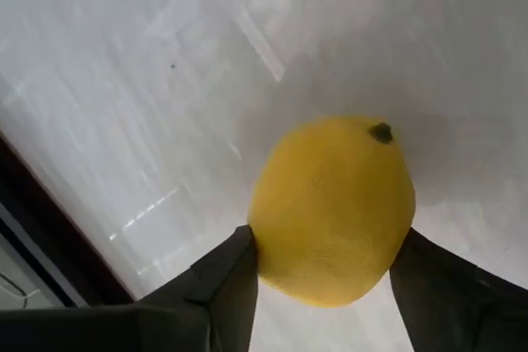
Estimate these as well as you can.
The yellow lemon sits 8.6 cm from the camera.
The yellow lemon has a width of 4.5 cm.
